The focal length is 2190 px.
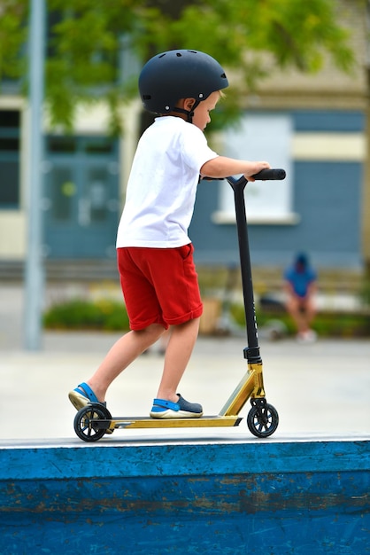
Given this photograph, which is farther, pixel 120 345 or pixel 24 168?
pixel 24 168

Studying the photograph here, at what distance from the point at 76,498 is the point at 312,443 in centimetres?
90

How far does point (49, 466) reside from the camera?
25.7ft

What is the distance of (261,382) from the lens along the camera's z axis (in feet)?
29.2

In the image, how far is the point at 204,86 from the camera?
870cm

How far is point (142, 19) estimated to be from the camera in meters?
31.7

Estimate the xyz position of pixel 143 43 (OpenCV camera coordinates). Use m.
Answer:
(-0.59, -3.34, 31.33)

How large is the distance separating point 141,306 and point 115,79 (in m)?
27.0

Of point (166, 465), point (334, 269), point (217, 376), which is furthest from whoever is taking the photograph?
point (334, 269)

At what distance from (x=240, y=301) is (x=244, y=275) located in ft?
92.0

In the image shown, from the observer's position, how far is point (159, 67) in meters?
8.65

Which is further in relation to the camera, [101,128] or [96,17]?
[101,128]

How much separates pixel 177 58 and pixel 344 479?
1.79 metres

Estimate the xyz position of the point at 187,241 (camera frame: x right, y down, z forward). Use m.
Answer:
(0.01, -0.14, 8.65)

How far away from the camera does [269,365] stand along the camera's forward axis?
23.0 meters

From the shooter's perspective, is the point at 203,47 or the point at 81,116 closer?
the point at 203,47

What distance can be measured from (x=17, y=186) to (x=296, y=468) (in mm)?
44675

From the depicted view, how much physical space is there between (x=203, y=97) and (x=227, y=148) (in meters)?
39.5

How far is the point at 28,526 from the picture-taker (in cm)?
796

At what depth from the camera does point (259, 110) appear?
50281mm

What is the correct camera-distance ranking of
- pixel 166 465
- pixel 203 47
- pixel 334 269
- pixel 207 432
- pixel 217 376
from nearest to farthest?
pixel 166 465 < pixel 207 432 < pixel 217 376 < pixel 203 47 < pixel 334 269

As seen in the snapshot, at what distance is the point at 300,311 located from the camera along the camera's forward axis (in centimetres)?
3152

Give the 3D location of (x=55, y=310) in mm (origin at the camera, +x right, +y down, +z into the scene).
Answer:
(-1982, 507, 33406)
